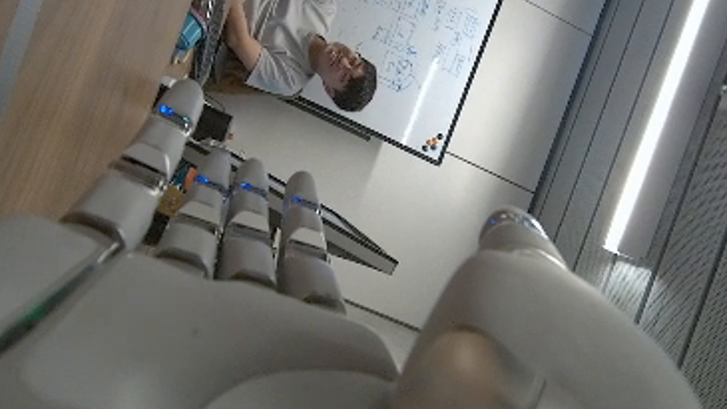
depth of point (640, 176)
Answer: 167 centimetres
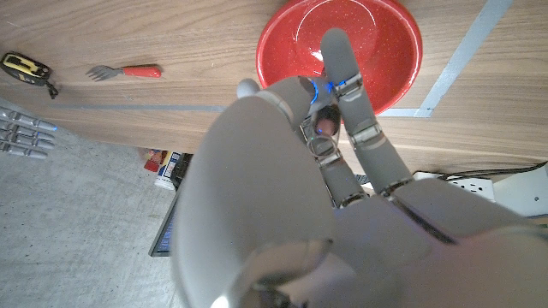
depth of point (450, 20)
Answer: 18 centimetres
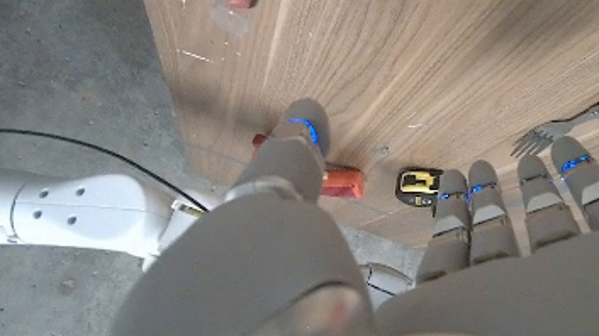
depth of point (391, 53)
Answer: 29 centimetres
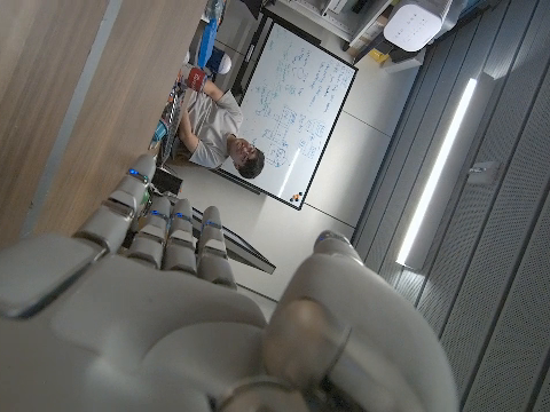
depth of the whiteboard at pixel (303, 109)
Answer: 203 centimetres
